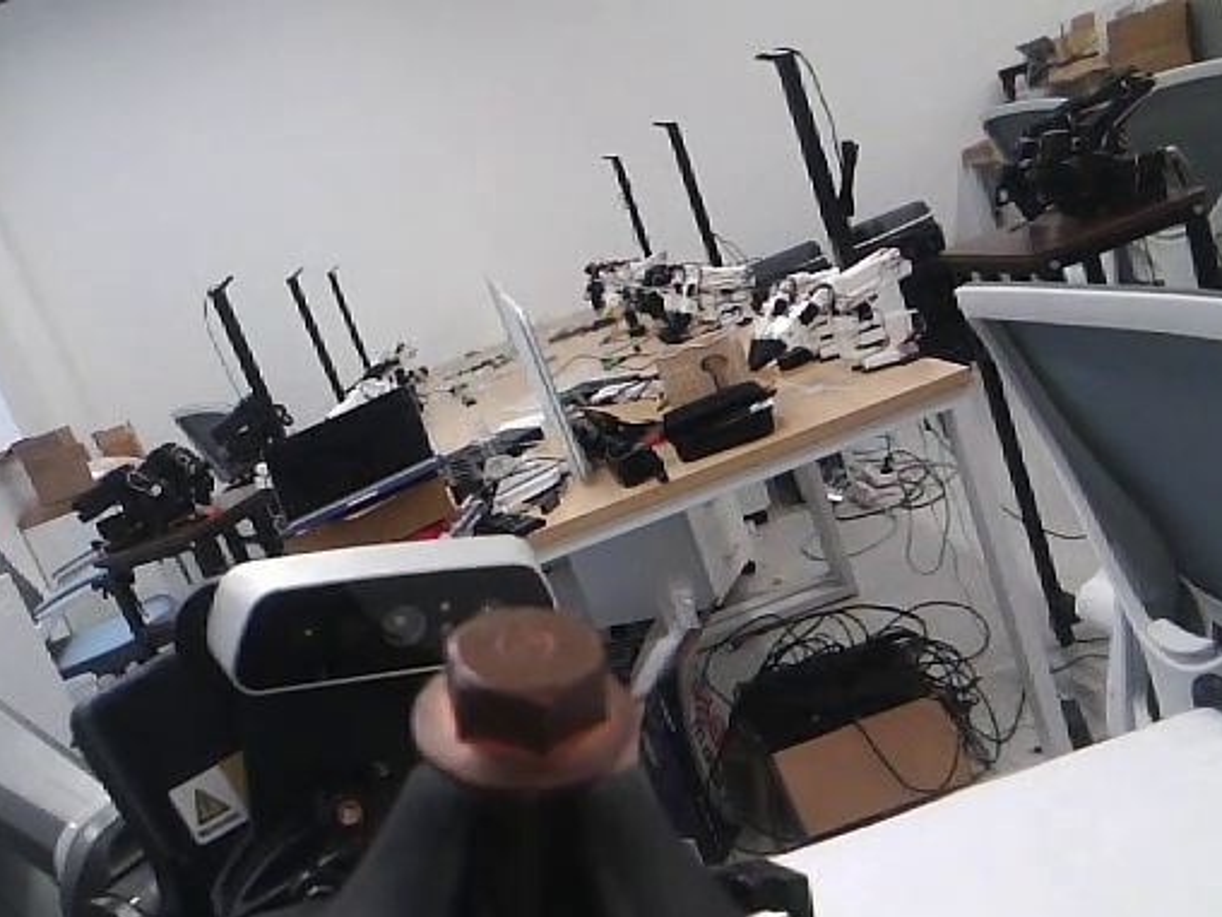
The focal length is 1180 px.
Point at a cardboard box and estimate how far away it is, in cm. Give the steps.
Position in the image: (51, 458)
Opposite edges: (29, 479), (86, 448)
Size in the image = √((86 − 29)² + (479 − 448)²) = 65 px
True size ≈ 23.6 cm
Depth = focal length × true size ÷ size in the image = 1180 × 23.6 ÷ 65 = 428.4 cm
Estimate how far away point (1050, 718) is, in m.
2.02
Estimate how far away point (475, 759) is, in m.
0.10
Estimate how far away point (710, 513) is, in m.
3.32
